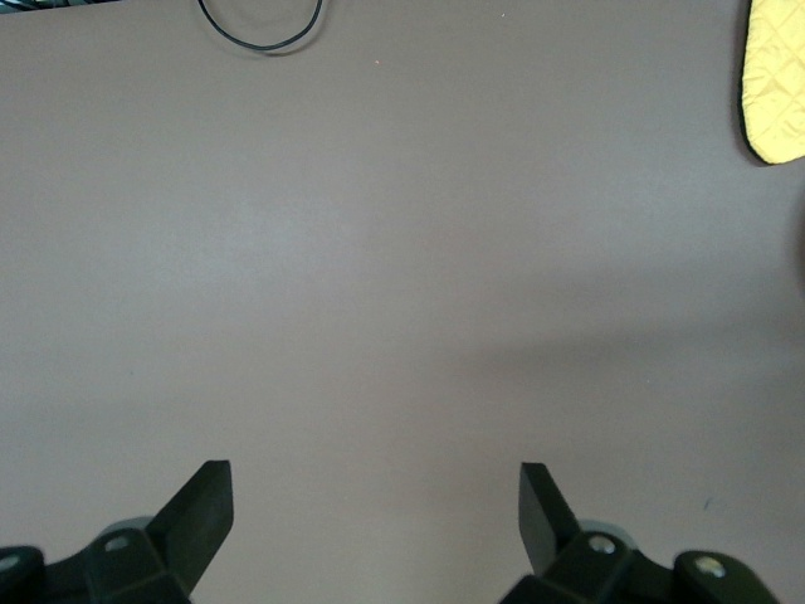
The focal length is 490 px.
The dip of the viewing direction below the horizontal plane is 85 degrees.
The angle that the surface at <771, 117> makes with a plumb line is 86 degrees.
